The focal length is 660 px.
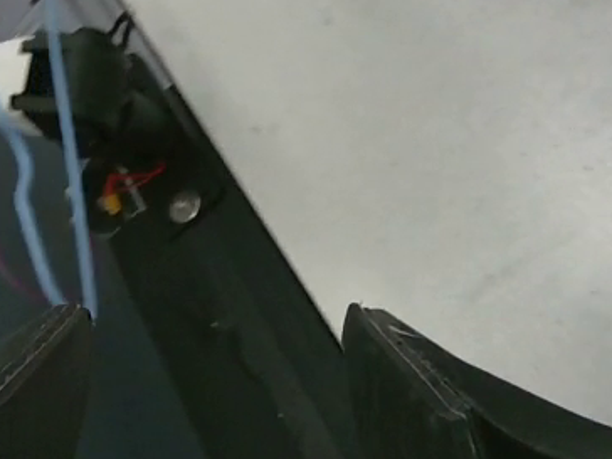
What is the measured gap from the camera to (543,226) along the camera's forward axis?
1.430ft

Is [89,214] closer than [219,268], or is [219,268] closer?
[219,268]

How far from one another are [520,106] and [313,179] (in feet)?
0.51

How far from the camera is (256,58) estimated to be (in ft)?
1.88

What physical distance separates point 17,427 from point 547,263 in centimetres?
38.7

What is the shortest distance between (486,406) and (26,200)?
0.65 meters

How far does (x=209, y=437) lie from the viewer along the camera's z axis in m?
0.50

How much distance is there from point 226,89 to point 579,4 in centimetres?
27.9

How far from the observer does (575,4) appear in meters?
0.46

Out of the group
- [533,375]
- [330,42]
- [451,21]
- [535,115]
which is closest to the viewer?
[533,375]

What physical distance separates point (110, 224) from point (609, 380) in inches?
16.38

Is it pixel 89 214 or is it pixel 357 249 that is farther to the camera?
pixel 89 214

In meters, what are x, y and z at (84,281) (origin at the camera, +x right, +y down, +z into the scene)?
(-0.204, 0.048, 0.592)

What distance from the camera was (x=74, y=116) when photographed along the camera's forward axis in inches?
18.41

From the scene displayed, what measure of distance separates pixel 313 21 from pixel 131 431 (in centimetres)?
37.2

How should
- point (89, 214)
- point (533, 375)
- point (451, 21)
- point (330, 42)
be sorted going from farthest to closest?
point (89, 214) → point (330, 42) → point (451, 21) → point (533, 375)

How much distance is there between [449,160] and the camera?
474 millimetres

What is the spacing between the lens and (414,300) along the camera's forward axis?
46.0 cm

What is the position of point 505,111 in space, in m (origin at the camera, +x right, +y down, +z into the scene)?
(0.133, -0.080, 0.465)

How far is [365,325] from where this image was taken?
0.445 ft

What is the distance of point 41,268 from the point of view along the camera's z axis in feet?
2.00

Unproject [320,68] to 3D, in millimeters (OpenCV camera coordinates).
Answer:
(11, -131, 541)
